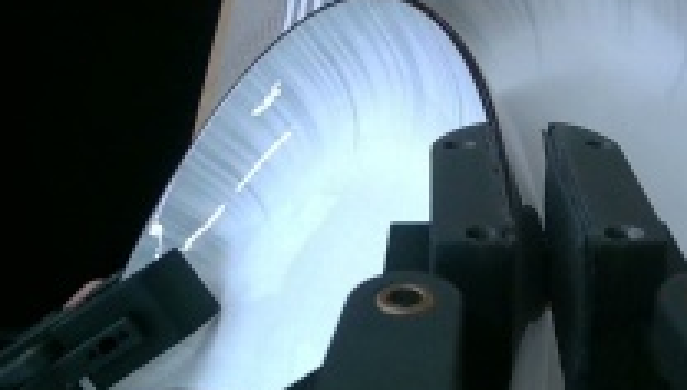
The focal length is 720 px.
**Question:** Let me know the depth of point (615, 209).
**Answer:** 0.076 m, roughly.

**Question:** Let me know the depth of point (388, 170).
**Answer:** 0.191 m, roughly.

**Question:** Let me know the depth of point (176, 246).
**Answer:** 0.233 m, roughly.

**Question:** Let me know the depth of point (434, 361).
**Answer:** 0.062 m, roughly.

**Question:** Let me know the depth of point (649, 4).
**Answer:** 0.138 m, roughly.

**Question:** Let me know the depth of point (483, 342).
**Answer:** 0.075 m, roughly.

